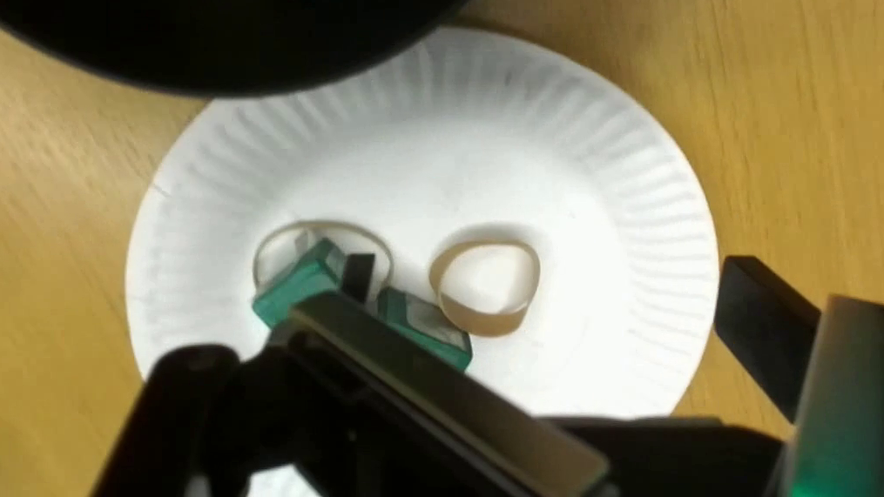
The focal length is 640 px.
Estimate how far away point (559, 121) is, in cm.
23.6
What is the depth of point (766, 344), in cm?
14.0
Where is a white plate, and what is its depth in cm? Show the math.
Position in the image: (658, 184)
Edges: (147, 189), (716, 240)
Size in the image = √((716 - 147)² + (240 - 189)²) = 571 px
True size ≈ 21.9 cm
Depth = focal length · true size / size in the image = 640 · 21.9 / 571 = 24.5 cm
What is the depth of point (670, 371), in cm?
27.8
